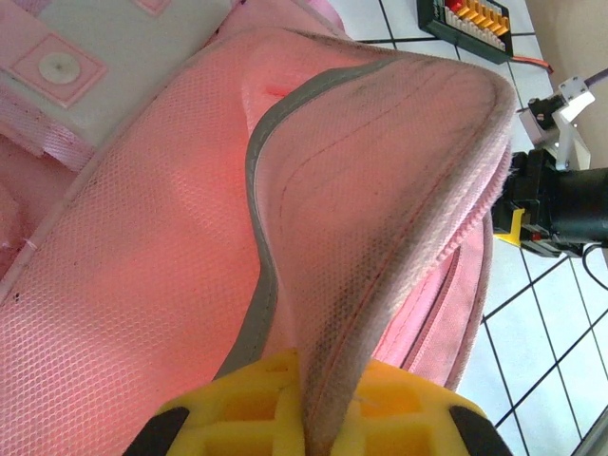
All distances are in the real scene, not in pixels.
How much is the distance from pixel (432, 161) to pixel (547, 315)?
0.471 m.
Depth order question: does pixel (276, 418) come after pixel (431, 99) going away from the camera? (yes/no)
No.
Report the depth value at pixel (432, 161).
0.078 m.
Report the depth value at pixel (571, 378).
0.454 m.
the depth at pixel (145, 184)?
0.178 m.
